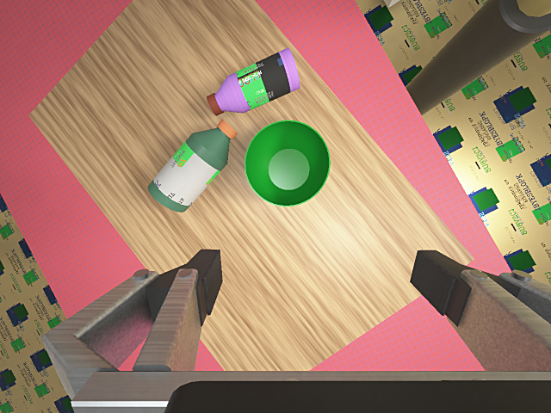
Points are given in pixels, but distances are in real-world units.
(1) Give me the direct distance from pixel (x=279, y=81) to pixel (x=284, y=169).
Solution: 4.9 inches.
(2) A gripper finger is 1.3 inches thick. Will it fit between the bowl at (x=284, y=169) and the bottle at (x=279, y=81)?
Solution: Yes.
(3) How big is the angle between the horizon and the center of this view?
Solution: 83°.
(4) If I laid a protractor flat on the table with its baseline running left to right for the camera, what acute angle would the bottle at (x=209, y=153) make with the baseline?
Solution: 46°.
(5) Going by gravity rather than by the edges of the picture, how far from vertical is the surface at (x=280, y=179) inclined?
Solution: 90°.
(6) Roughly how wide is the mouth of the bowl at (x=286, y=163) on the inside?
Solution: 4.5 inches.
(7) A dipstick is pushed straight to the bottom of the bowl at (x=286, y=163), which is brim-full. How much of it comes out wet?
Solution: 2.3 inches.
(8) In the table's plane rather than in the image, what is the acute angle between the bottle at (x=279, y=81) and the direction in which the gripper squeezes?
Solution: 21°.
